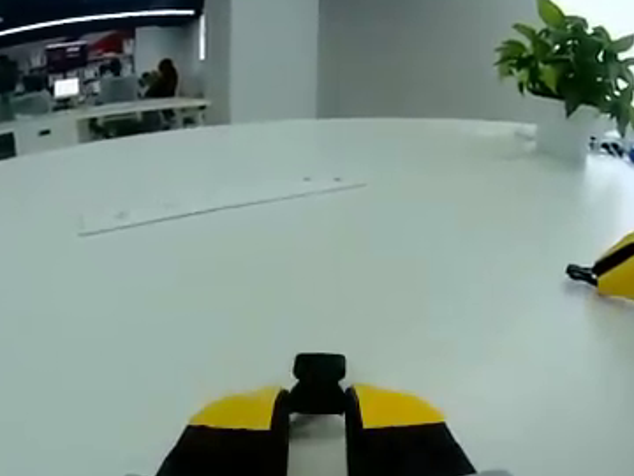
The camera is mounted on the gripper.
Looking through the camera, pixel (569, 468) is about 3.7 inches away.
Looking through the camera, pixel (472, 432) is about 4.6 inches away.
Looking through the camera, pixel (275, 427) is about 3.3 inches away.
